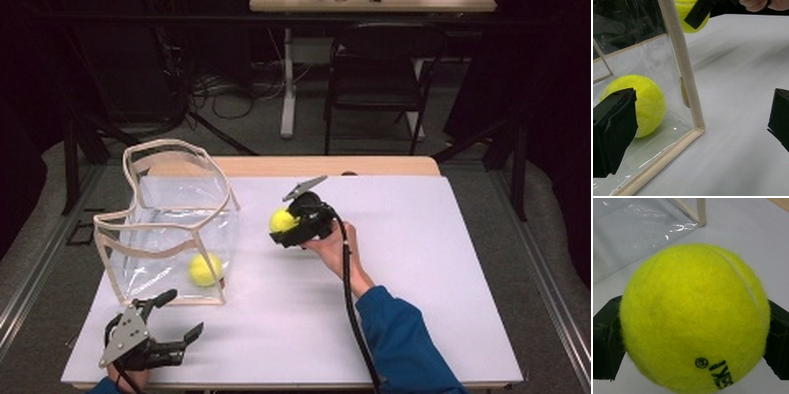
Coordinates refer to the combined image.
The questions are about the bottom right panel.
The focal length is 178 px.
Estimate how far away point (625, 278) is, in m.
0.208
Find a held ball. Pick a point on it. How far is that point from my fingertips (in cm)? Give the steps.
Where the fingertips would meet: at (687, 306), depth ≈ 11.2 cm
Held ball: at (692, 316), depth ≈ 6.0 cm
Forward = object depth - fingertip depth = 6.0 - 11.2 = -5.2 cm
Right of the fingertips ≈ -0.2 cm
Down from the fingertips ≈ 0.1 cm
Total distance = √(forward² + right² + down²) = √((-5.2)² + (-0.2)² + 0.1²) = 5.2 cm
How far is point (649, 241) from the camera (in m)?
0.232
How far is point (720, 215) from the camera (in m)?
0.248
